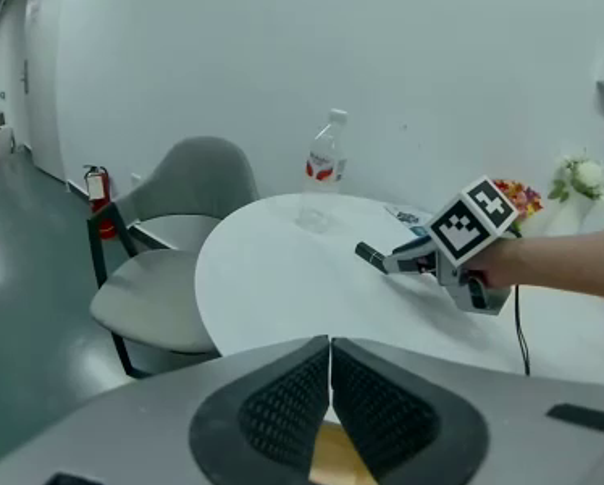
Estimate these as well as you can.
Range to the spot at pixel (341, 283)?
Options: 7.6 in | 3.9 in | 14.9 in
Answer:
14.9 in
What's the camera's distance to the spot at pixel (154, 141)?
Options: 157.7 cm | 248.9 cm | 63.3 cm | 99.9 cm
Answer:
99.9 cm
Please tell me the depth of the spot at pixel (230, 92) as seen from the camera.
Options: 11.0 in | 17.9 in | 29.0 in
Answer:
29.0 in
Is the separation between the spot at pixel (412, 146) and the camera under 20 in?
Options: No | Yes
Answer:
No
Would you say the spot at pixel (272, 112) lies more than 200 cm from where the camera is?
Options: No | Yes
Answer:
No
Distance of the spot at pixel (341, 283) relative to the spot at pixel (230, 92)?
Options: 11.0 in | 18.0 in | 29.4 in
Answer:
29.4 in
